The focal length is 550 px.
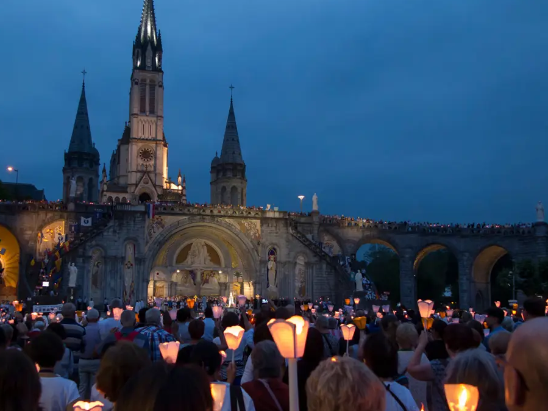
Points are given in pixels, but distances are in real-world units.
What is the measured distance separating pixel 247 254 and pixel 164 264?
6.50 m

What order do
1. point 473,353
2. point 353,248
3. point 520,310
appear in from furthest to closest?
point 353,248 > point 520,310 > point 473,353

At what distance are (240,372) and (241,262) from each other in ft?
119

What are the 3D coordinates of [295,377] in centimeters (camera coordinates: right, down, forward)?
(13, 101, 325)

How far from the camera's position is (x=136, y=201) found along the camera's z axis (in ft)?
209

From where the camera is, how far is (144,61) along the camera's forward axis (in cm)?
6863

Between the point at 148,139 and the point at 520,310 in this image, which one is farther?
the point at 148,139

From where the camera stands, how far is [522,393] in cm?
197

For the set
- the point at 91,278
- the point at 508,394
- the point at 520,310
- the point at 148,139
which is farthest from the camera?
the point at 148,139

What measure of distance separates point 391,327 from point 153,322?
3.69 m

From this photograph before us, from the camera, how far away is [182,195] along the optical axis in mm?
70527

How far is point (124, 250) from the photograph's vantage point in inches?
1540

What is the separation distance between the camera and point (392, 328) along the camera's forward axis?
856 cm

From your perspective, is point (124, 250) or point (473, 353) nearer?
point (473, 353)

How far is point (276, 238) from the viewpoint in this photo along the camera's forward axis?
4308 cm

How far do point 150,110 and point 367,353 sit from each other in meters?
67.1

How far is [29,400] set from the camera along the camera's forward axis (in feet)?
9.11

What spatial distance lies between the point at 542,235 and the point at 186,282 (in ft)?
95.5

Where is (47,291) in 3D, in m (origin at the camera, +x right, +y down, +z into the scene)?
(-14.72, 5.59, 34.78)

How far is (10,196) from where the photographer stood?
58229 millimetres

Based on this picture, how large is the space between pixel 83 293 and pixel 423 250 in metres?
28.9

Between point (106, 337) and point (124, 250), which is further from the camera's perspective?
point (124, 250)

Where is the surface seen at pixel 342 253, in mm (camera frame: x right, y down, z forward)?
(5655, 4032, 46384)
